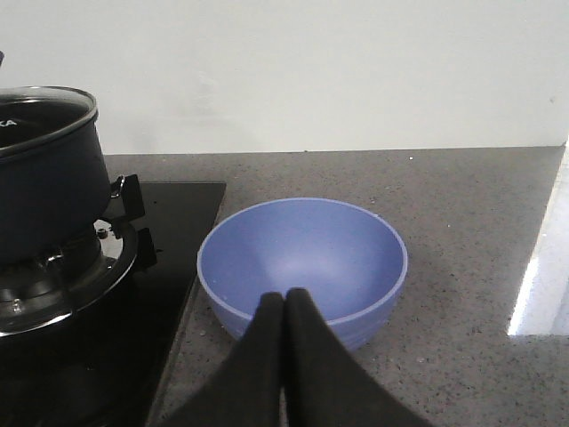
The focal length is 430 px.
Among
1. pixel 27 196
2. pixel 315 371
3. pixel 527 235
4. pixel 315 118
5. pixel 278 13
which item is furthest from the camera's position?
pixel 315 118

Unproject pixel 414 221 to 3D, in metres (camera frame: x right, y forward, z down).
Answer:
(0.138, 0.473, 0.019)

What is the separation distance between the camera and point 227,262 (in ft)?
1.173

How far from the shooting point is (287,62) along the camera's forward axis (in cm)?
58.9

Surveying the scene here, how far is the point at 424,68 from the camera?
23.52 inches

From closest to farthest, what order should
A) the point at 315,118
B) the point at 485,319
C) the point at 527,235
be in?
the point at 485,319 < the point at 527,235 < the point at 315,118

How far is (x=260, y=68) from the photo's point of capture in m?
0.592

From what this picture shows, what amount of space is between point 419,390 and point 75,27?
0.567 metres

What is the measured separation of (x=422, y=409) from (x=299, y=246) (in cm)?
16.8

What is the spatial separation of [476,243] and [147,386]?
32.5 cm

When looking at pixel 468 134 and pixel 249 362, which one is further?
pixel 468 134

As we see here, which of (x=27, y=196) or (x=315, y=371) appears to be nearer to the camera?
(x=315, y=371)

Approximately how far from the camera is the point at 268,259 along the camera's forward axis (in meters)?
0.392

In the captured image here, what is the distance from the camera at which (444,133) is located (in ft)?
2.118

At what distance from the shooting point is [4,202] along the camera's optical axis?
0.300 metres

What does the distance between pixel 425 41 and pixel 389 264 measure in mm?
380

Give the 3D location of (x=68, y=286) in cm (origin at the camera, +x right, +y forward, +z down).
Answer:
(-18.8, 37.7, 7.0)

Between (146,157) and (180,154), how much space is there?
0.165ft

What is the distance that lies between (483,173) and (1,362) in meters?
0.539

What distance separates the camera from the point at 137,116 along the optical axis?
24.43 inches

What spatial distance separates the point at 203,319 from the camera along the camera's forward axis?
0.359 m

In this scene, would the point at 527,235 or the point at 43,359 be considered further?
the point at 527,235

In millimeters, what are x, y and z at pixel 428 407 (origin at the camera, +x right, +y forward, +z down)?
(91, 285, 132)
